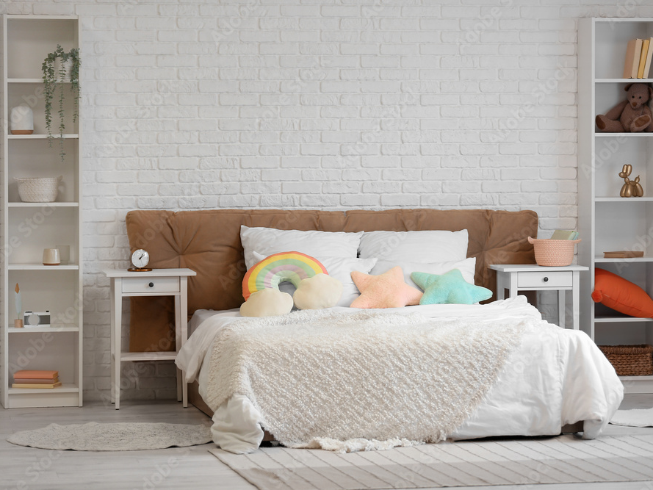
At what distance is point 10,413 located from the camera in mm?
3758

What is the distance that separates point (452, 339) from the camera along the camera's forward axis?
118 inches

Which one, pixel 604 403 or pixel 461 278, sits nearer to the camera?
pixel 604 403

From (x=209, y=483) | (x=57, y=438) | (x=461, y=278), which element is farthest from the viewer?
(x=461, y=278)

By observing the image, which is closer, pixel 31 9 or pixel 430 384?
pixel 430 384

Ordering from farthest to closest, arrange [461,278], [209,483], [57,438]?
1. [461,278]
2. [57,438]
3. [209,483]

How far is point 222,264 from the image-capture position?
13.5 ft

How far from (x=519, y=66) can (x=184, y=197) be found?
84.5 inches

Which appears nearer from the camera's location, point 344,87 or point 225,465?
point 225,465

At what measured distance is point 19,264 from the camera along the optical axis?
408cm

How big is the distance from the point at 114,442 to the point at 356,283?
55.7 inches

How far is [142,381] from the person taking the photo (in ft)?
13.7

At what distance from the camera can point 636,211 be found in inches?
176

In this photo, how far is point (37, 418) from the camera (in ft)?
12.0

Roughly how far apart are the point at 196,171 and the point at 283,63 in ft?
2.65

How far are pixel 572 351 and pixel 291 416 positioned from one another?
119cm

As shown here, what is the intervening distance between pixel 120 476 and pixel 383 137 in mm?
2494

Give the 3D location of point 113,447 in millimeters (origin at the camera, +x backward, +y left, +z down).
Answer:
(-3025, 879, 834)

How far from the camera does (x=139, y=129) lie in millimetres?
4172

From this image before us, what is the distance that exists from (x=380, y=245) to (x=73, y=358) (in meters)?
1.85

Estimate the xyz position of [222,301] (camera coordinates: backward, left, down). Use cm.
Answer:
(-411, 59, 32)

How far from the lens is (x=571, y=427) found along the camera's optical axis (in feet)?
10.2

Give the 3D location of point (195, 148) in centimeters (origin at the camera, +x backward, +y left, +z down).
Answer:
(-422, 75, -55)
